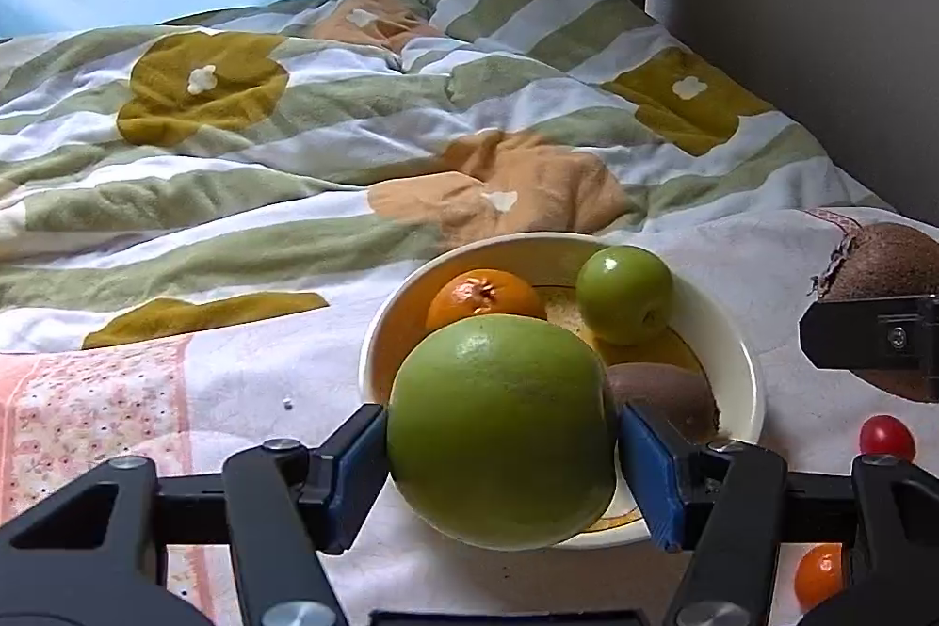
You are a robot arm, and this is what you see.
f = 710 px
[request] Do you know how wide the green apple near <498, 410> is? Round it.
[reply] Around 0.04 m, I'd say.
[request] Please compute the straight-line distance between the green apple near <498, 410> and the small red tomato near <885, 436>. Round it.
[reply] Close to 0.29 m.
